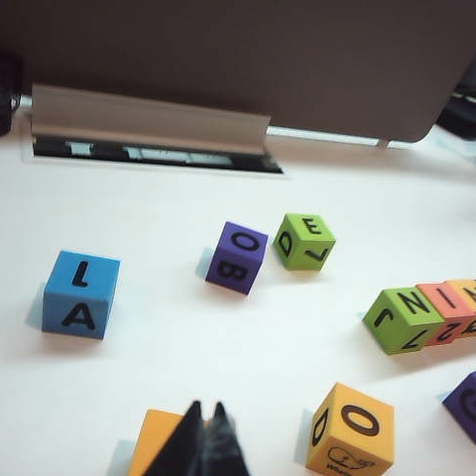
Along the image's horizontal, which way should someone push the blue block at (81,282) to move it toward the yellow block at (351,443), left or right?
Right.
If you were moving the yellow block at (351,443) instead, would you move it right or left, as the camera sees it, to put it dead centre?
Left.
If a vertical line is drawn on the image halfway between the blue block at (81,282) and the green block at (304,242), is the blue block at (81,282) to its left or right?
Left.
If you read the image row by row starting at the bottom edge, which of the yellow block at (351,443) or the green block at (304,242) comes up first?
The yellow block.
